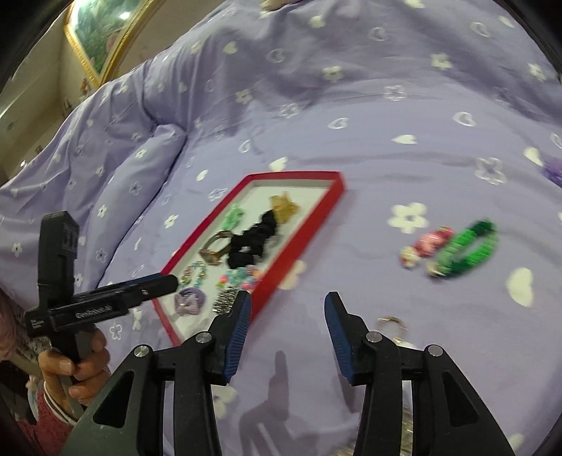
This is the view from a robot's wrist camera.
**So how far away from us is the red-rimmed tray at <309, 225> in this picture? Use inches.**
9 inches

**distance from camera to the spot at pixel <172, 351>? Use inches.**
3 inches

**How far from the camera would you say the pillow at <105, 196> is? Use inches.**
21 inches

